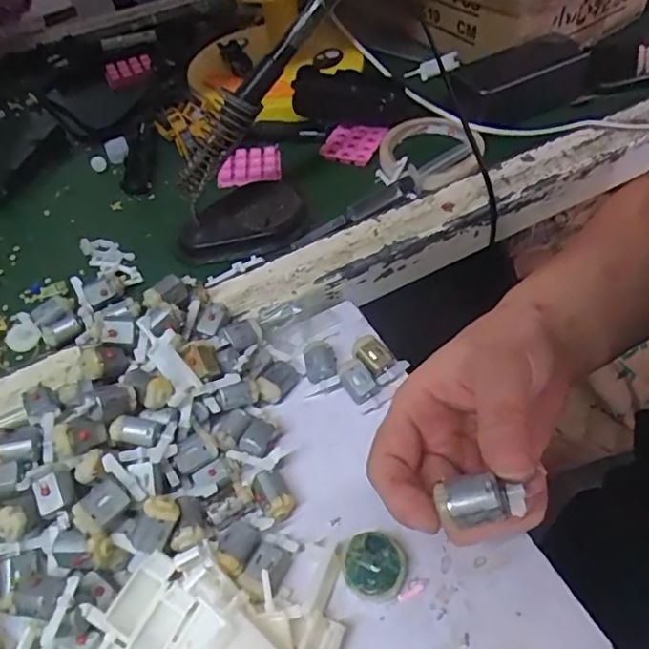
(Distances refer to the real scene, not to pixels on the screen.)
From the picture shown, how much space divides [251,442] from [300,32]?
0.28 m

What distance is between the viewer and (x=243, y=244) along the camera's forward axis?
47.1 centimetres

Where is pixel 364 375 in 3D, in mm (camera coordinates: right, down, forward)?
(26, 33, 376)

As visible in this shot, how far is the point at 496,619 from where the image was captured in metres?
0.30

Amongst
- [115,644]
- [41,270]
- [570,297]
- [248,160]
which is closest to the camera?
[115,644]

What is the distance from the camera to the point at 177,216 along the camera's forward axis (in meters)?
0.51

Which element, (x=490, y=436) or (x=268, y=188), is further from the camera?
(x=268, y=188)

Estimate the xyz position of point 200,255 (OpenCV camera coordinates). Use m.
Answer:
(-0.101, -0.057, 0.470)

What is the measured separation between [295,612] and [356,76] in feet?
1.65

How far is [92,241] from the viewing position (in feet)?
1.62

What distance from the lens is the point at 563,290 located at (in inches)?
12.70

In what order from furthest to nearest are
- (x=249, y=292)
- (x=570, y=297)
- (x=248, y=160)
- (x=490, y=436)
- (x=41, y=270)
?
(x=248, y=160) > (x=41, y=270) > (x=249, y=292) > (x=570, y=297) > (x=490, y=436)

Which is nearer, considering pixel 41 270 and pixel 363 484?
pixel 363 484

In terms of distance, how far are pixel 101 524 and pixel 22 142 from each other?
18.52 inches

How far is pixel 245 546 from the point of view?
12.50 inches

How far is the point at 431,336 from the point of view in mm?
747

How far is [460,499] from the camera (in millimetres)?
222

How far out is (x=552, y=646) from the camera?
28.7 centimetres

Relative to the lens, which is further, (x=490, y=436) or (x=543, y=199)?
(x=543, y=199)

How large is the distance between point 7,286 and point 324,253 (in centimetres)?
26.6

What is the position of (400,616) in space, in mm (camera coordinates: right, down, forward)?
(40, 154, 303)

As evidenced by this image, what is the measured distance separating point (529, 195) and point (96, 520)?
0.41 m

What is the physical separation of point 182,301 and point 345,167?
0.22 meters
